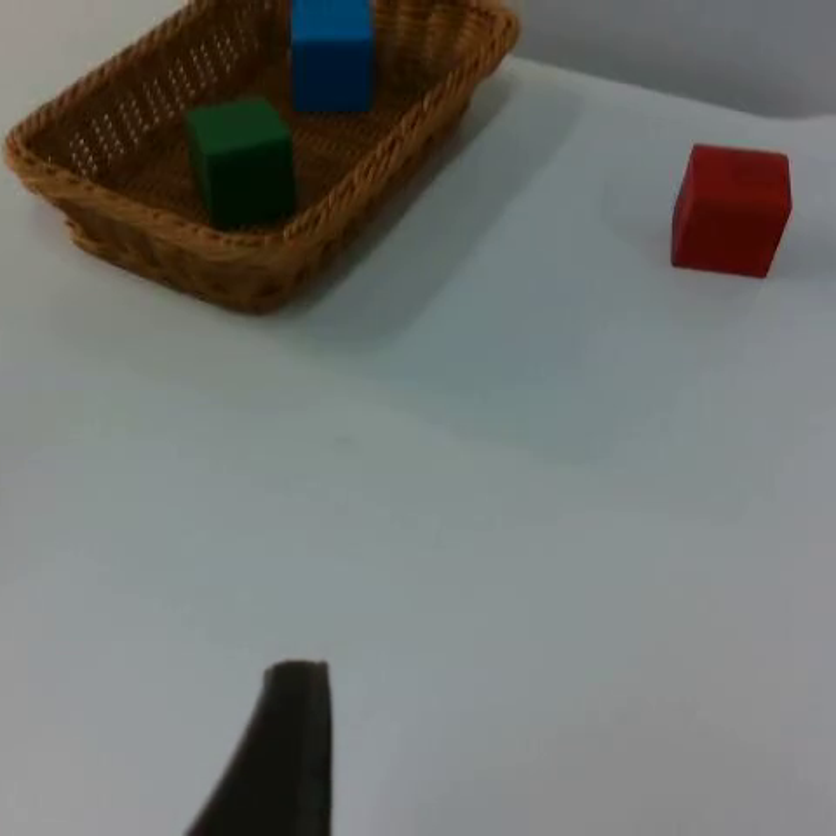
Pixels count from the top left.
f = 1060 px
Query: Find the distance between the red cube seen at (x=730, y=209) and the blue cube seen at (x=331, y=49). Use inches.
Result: Somewhere around 10.0 inches.
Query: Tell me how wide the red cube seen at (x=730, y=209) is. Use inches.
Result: Something like 2.4 inches.
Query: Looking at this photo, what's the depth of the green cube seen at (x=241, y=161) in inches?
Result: About 22.7 inches.
